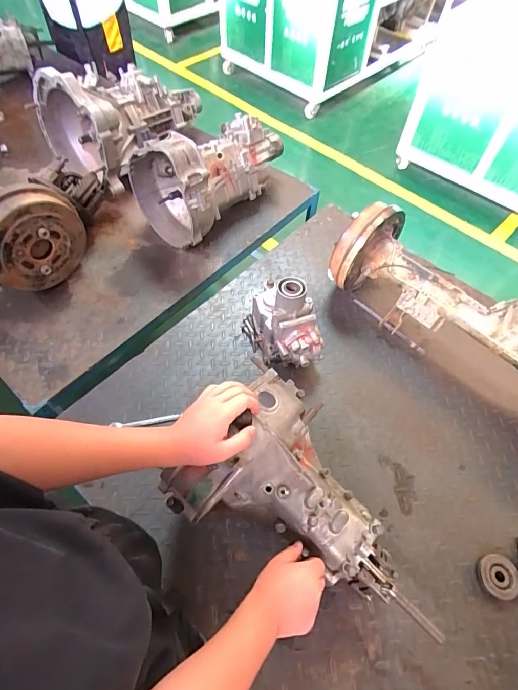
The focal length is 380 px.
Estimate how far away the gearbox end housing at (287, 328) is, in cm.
89.5
